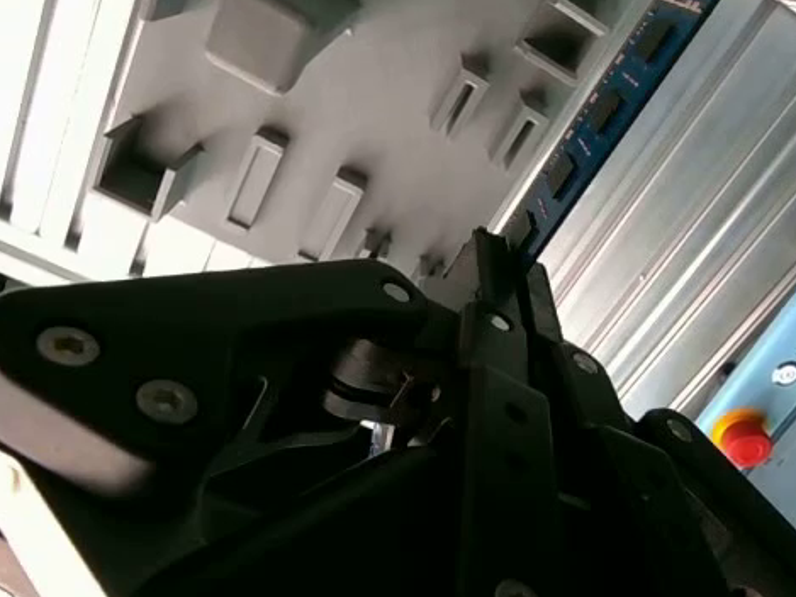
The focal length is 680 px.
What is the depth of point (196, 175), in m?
0.374
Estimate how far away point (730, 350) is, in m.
0.442
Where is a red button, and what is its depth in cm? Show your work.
Location: (747, 445)
Endpoints: (733, 423), (758, 463)
Size in the image = √((758 − 733)² + (463 − 423)²) = 47 px
Real size ≈ 3.0 cm
Depth = focal length × real size ÷ size in the image = 680 × 3.0 ÷ 47 = 43.4 cm
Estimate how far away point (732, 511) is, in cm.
10.8
